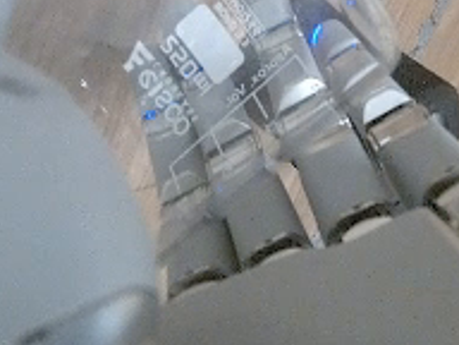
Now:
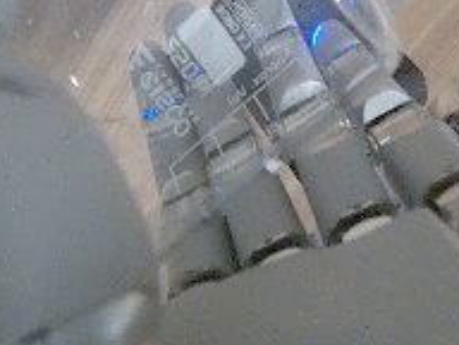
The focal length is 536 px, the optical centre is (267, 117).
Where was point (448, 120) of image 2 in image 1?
out of view
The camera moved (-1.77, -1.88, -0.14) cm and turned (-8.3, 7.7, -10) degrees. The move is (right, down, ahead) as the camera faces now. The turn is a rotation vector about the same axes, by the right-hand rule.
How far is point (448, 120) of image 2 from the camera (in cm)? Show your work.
Match in image 1: out of view, so can't triangulate
Estimated depth ≈ 64.2 cm
